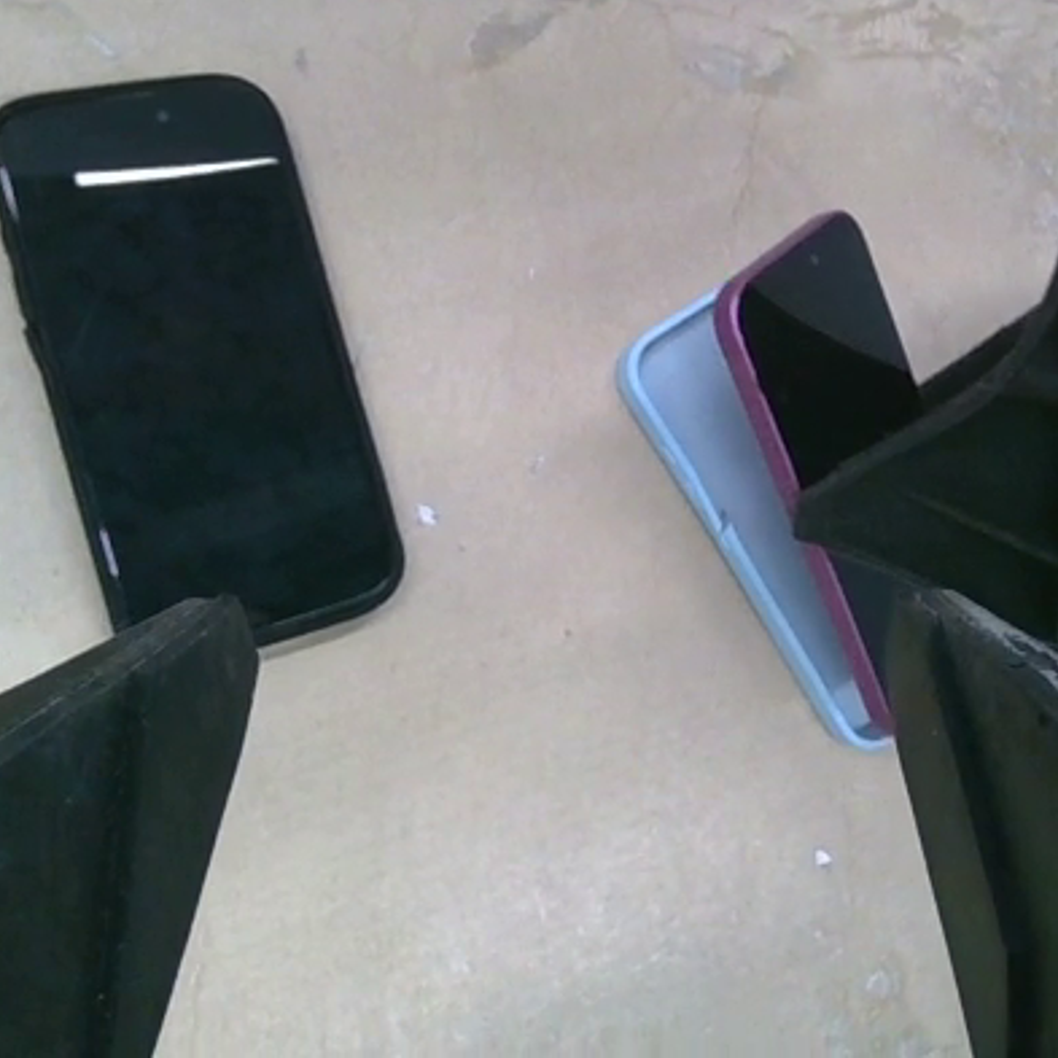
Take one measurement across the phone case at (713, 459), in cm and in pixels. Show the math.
Actual size ≈ 12.9 cm
Edges: (660, 323), (808, 701)
Size in pixels = √((808 - 660)² + (701 - 323)²) = 406 px
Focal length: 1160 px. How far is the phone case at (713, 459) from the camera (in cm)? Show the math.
Distance = focal length · actual size / size in pixels = 1160 · 12.9 / 406 = 36.9 cm
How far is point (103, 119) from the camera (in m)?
0.30
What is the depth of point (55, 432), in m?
0.29
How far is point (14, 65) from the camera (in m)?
0.30
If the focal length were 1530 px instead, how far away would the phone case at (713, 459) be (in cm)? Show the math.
Distance = focal length · actual size / size in pixels = 1530 · 12.9 / 406 = 48.6 cm
